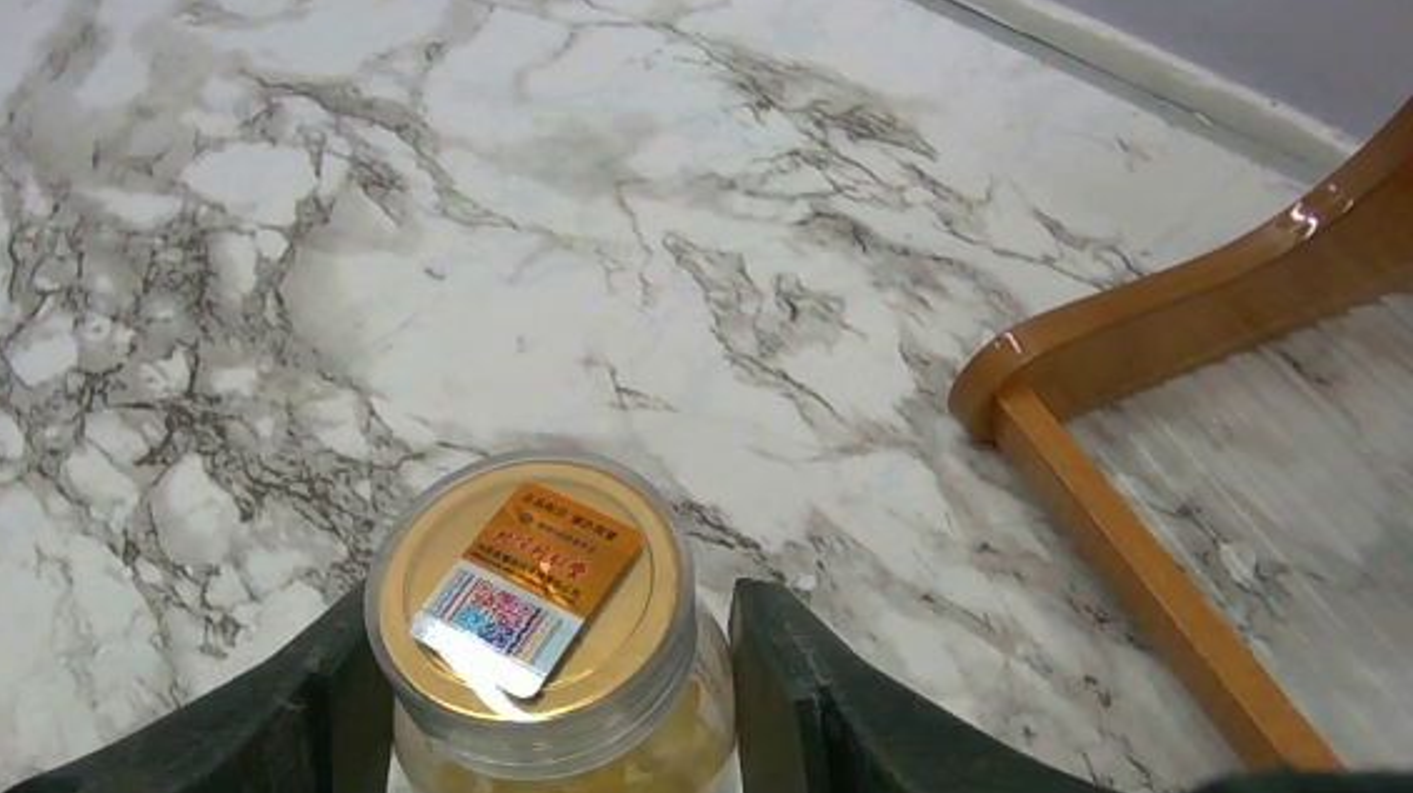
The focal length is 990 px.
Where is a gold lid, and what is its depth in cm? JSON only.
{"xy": [626, 629], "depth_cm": 11.1}
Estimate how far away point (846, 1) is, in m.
0.399
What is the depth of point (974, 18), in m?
0.393
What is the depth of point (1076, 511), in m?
0.233
